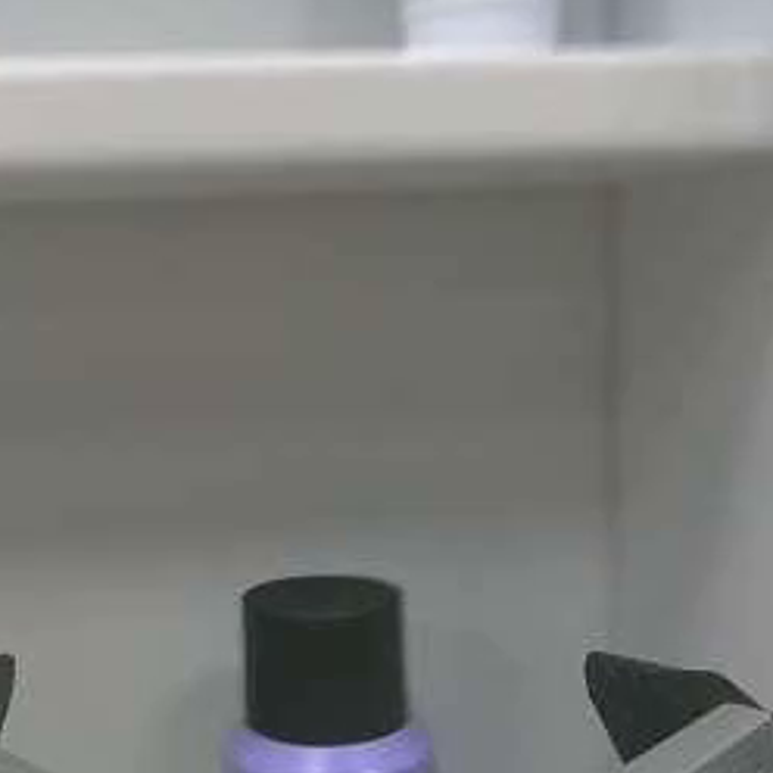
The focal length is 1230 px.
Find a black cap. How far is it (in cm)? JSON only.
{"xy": [328, 674], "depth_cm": 23.9}
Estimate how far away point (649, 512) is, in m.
0.29
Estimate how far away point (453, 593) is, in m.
0.31
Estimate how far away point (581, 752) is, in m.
0.31
